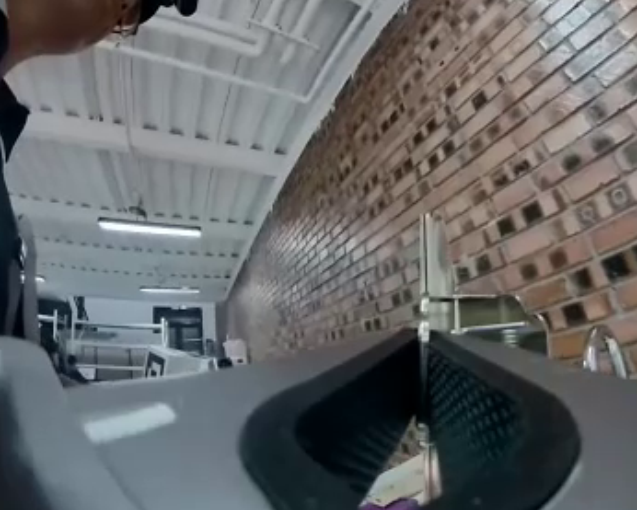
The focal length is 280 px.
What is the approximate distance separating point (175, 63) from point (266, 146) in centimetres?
132.9

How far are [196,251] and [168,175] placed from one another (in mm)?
2013

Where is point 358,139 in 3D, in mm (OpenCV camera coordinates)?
(165, -544, 1246)

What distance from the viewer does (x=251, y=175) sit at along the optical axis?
305.3 centimetres

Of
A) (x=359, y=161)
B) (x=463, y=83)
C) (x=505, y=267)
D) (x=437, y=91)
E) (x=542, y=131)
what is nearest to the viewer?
(x=542, y=131)

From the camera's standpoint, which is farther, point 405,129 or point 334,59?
point 334,59

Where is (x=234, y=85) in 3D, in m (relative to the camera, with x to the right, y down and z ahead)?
(-0.699, -1.199, 1.919)

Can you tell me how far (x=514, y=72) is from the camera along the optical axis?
478 millimetres

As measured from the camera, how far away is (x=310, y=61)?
1716mm

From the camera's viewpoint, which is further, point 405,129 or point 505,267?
point 405,129

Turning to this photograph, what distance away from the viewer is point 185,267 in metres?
5.138

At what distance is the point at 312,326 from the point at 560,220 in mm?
1486

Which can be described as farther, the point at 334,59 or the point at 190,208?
the point at 190,208

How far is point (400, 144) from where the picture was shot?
0.937 m

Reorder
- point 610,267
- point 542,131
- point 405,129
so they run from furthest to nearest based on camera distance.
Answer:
1. point 405,129
2. point 542,131
3. point 610,267

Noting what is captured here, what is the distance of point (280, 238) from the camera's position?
2.428 meters

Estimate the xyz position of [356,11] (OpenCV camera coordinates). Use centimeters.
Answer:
(11.9, -148.8, 134.4)

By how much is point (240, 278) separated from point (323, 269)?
3393 millimetres

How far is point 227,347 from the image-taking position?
149.21 inches

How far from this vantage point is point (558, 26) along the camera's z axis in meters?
0.340

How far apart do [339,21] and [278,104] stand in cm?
85.9

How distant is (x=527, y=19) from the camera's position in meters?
0.412

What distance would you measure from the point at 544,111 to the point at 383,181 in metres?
0.661
